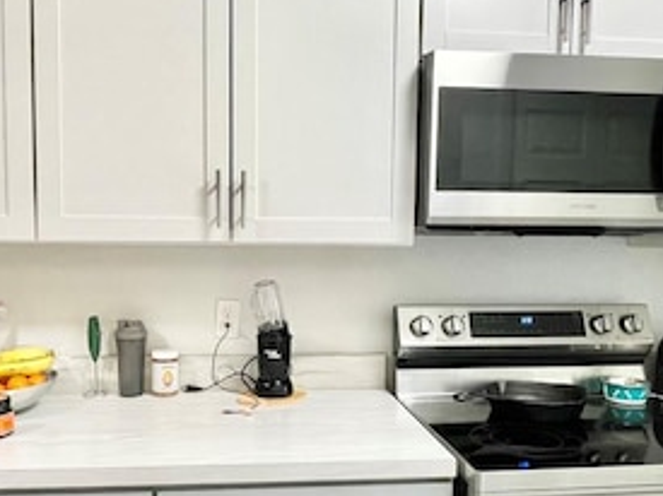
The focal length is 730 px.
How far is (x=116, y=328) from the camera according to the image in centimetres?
200

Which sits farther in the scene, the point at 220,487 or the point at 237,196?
the point at 237,196

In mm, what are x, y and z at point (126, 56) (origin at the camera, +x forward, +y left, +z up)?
(1716, 484, 447)

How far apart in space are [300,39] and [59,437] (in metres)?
1.07

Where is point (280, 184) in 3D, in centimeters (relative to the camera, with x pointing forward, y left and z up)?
(179, 13, 15)

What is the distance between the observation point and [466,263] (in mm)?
2190

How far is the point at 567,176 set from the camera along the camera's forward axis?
1.81 metres

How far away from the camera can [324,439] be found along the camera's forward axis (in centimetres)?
161

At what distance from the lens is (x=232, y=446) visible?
1535 mm

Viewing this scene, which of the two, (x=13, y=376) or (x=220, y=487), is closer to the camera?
(x=220, y=487)

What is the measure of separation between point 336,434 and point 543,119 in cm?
89

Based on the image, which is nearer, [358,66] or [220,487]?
[220,487]

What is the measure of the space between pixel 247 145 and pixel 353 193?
0.28 m

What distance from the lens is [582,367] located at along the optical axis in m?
2.14

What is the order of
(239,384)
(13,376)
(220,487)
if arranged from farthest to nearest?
(239,384), (13,376), (220,487)

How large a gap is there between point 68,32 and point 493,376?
1423mm

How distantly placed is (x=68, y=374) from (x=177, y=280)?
0.39 metres

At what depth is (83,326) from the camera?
2027 millimetres

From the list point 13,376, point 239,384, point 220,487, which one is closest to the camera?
point 220,487

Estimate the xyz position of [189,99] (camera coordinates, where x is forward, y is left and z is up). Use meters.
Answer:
(1.74, 0.34, 0.35)

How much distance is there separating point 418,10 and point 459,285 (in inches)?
31.6

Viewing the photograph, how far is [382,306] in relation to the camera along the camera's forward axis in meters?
2.15

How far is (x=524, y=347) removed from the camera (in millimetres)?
2116
